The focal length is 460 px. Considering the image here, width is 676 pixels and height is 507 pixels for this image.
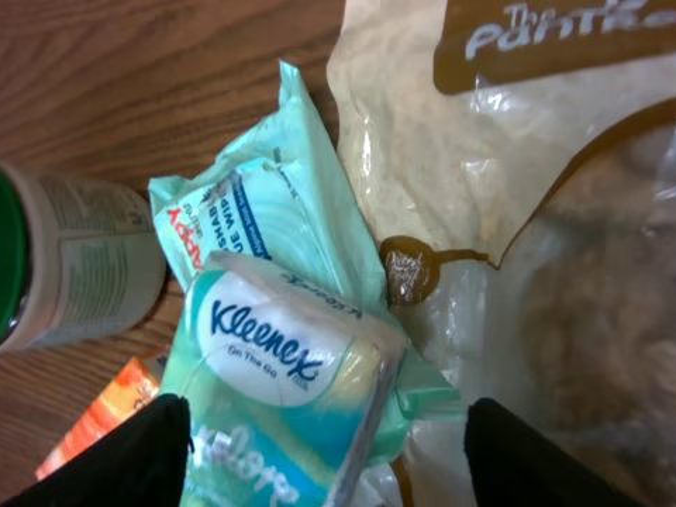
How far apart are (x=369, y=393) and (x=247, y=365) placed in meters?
0.03

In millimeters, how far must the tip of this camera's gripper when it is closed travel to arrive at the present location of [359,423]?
8

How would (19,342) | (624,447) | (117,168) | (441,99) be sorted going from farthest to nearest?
(117,168)
(19,342)
(441,99)
(624,447)

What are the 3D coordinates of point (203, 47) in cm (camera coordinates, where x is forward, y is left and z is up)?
(19.1, 5.7, 8.7)

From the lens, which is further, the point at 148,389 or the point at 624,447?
the point at 148,389

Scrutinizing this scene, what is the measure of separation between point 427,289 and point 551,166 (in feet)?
0.16

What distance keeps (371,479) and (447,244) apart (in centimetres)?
8.0

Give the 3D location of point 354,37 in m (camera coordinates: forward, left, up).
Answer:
(0.151, -0.005, 0.072)

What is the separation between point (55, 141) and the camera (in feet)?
0.75

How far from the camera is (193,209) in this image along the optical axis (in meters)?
0.15

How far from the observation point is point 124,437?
0.07 m

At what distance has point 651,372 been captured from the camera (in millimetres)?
100

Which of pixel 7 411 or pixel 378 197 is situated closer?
pixel 378 197

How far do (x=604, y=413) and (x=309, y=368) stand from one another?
0.07 m

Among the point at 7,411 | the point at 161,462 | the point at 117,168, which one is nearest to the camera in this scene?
the point at 161,462

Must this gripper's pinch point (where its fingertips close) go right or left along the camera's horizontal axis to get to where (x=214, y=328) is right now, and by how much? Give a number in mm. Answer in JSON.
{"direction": "left", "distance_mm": 27}

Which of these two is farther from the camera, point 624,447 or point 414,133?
point 414,133

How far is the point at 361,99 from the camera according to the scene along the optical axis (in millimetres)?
146

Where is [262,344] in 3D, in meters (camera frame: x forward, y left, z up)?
(0.101, 0.017, -0.020)

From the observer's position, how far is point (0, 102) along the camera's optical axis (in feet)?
0.81

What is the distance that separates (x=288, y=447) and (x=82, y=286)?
0.10 meters

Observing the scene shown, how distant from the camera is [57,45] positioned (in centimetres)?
23.1

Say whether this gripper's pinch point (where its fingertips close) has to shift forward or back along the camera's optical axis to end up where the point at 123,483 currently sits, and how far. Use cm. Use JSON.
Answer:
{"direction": "back", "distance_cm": 2.9}

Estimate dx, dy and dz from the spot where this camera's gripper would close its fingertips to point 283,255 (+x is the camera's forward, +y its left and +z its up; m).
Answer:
(0.040, 0.014, 0.034)

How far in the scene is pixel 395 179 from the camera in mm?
140

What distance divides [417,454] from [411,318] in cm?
4.4

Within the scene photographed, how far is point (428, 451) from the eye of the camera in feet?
0.47
